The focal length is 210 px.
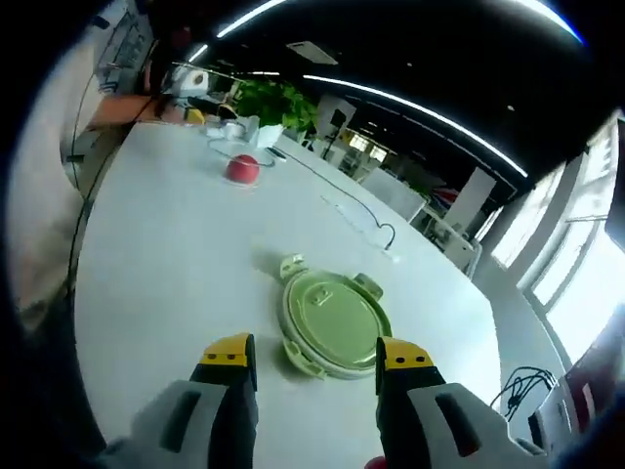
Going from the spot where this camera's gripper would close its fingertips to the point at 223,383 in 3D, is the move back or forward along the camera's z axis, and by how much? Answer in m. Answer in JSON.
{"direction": "back", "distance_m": 0.071}

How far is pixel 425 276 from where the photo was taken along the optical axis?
20.76 inches

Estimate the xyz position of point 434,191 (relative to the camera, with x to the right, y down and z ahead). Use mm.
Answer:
(2943, -1321, 4853)

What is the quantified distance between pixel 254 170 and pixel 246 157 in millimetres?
36

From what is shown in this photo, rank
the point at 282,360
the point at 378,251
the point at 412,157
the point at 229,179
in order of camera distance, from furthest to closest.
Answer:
the point at 412,157
the point at 378,251
the point at 229,179
the point at 282,360

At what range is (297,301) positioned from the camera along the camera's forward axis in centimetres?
22.4

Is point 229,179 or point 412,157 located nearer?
point 229,179

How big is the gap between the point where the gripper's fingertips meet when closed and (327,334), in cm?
9.1

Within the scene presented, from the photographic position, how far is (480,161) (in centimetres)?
359.3

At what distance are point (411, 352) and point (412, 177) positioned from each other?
5684 mm

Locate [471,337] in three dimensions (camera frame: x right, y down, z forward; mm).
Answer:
(359, 236, 367)

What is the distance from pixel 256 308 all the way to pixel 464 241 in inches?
132.33

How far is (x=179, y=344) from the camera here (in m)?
0.12

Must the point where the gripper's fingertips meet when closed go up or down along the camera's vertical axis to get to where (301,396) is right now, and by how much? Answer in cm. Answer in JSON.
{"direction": "down", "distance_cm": 7.7}

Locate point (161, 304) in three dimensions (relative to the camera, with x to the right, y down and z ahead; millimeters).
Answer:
(-144, 57, 135)

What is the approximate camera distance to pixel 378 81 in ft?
10.73

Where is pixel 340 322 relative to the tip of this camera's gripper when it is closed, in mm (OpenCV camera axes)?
(8, 42, 104)

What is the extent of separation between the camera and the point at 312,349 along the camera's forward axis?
180 mm

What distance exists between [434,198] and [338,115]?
3.23 m

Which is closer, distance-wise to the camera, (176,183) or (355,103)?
(176,183)

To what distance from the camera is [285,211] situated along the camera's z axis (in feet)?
1.37

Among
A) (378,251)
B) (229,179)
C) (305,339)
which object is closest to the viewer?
(305,339)

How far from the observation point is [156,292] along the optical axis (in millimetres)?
140

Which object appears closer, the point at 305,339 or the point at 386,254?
the point at 305,339

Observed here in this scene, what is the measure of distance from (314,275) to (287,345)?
12.3 centimetres

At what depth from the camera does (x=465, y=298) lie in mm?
567

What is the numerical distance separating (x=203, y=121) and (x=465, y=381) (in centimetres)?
64.1
